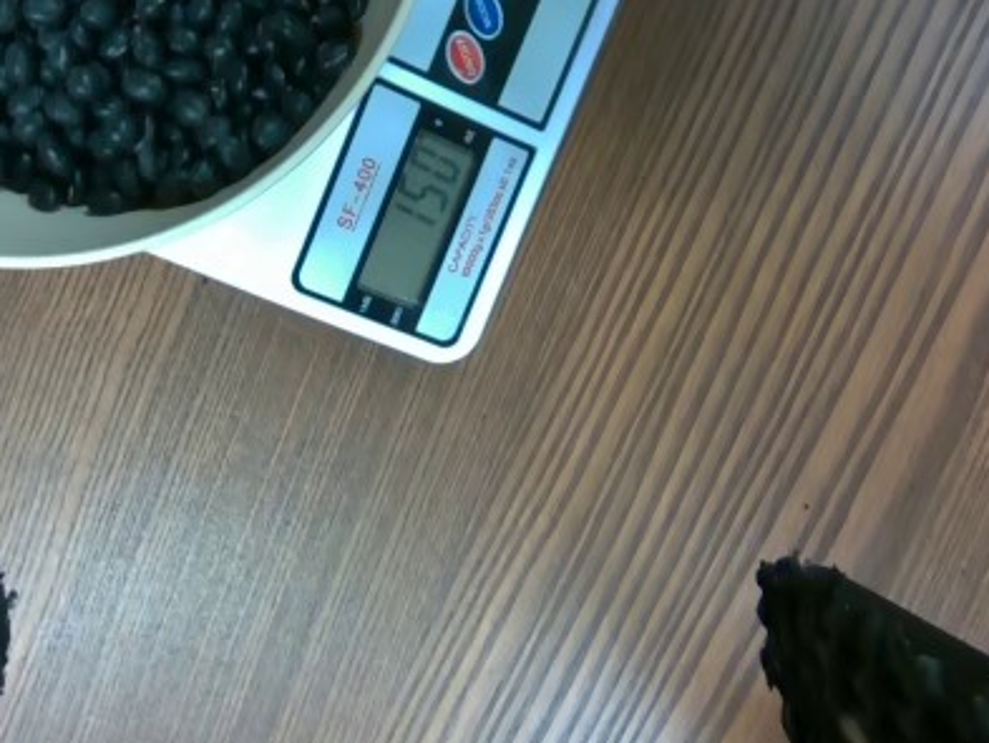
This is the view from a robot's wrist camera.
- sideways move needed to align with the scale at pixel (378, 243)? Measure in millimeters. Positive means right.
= -7
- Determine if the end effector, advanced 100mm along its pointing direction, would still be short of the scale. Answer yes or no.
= yes
